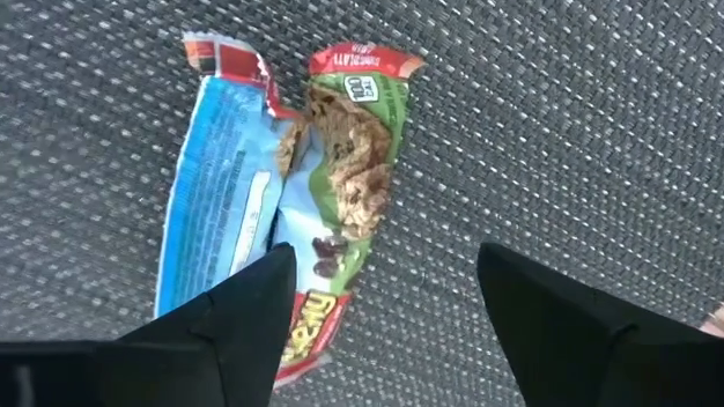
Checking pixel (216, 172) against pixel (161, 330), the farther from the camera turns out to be pixel (216, 172).
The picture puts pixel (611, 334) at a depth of 6 centimeters.
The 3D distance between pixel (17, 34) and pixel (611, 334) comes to 17 centimeters.
